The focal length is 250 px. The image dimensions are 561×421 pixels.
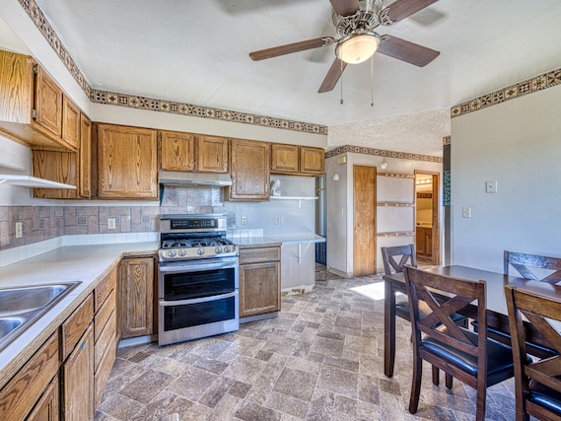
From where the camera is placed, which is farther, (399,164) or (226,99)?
(399,164)

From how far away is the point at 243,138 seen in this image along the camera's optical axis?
312 cm

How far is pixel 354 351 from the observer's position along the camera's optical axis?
7.61 ft

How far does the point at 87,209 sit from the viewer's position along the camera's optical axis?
260 cm

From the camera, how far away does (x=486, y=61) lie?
7.05 feet

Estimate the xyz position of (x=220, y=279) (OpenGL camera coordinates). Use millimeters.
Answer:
(-609, -690, -2505)

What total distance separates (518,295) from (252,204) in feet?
8.93

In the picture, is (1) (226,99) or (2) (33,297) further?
(1) (226,99)

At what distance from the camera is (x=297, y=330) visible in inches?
105

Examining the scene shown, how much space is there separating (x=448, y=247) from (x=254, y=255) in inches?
105

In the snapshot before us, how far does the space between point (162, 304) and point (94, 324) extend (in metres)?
0.83

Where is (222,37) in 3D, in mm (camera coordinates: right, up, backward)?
(-417, 1222, -1773)

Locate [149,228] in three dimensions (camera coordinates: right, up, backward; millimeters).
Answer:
(-1521, -204, -2854)

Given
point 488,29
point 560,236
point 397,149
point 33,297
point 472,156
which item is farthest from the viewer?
point 397,149

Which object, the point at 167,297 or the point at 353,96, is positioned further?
the point at 353,96

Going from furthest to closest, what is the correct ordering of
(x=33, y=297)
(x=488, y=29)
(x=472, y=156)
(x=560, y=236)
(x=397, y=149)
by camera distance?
1. (x=397, y=149)
2. (x=472, y=156)
3. (x=560, y=236)
4. (x=488, y=29)
5. (x=33, y=297)

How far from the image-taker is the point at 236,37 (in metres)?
1.78

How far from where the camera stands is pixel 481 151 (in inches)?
111

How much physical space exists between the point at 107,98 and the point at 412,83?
3.05m

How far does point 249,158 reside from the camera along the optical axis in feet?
10.2

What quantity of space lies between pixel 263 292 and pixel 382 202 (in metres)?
3.21

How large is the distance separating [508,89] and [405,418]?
9.97 feet

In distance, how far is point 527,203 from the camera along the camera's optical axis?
247 cm
